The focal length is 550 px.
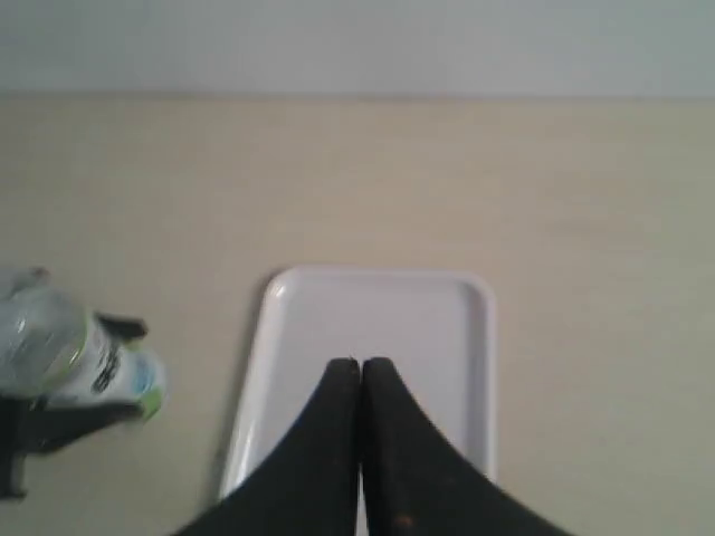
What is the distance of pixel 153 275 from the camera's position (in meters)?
0.540

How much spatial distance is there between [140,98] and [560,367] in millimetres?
567

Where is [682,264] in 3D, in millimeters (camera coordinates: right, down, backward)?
(245, 13, -417)

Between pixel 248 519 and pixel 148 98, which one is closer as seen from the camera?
pixel 248 519

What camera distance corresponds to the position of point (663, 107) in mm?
493

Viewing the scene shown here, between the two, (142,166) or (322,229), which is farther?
(142,166)

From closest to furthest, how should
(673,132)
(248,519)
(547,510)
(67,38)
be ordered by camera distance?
(248,519)
(547,510)
(673,132)
(67,38)

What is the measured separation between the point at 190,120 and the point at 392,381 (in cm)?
60.1

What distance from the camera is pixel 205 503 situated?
423mm

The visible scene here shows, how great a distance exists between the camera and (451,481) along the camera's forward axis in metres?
0.073

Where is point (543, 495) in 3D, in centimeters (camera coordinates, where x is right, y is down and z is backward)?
(12.4, 16.4, -36.6)

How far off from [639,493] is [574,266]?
0.539 feet

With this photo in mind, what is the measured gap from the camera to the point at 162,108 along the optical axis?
665 mm

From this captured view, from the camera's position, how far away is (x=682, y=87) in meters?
0.478

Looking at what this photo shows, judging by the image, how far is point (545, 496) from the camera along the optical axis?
365 millimetres

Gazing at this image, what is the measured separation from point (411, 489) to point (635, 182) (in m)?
0.459

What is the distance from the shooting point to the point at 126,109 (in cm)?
67.9

